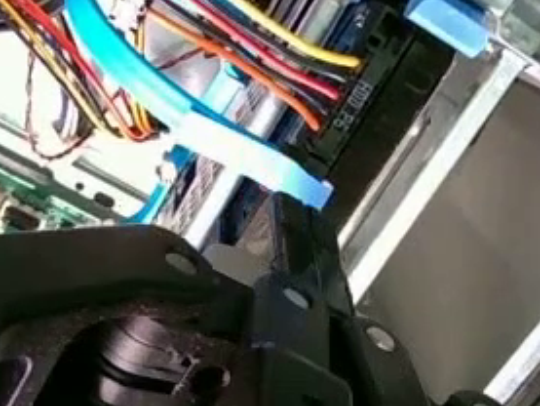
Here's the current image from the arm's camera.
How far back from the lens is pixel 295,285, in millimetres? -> 131 millimetres, roughly.
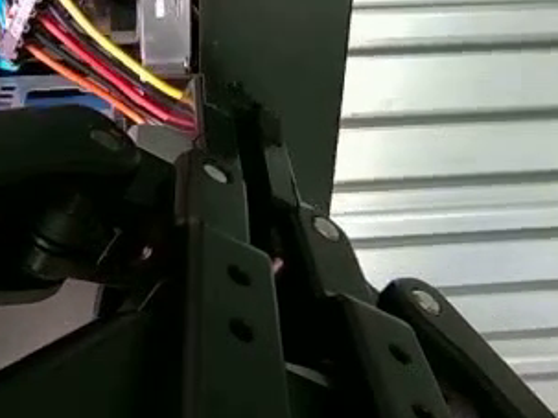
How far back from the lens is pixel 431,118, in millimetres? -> 399 millimetres, roughly.
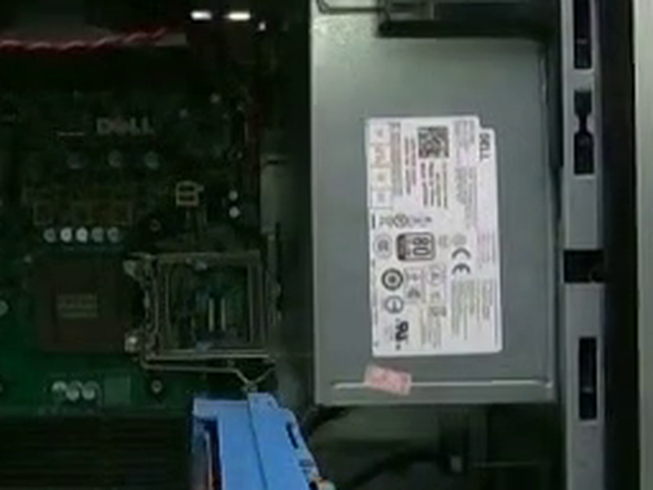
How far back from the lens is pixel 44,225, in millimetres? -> 457 millimetres, roughly.
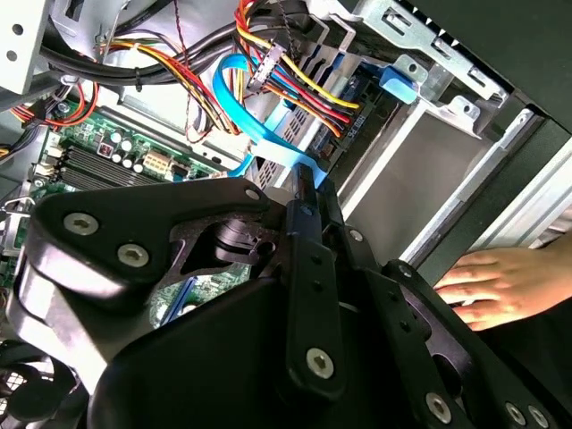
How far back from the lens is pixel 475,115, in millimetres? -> 170 millimetres, roughly.
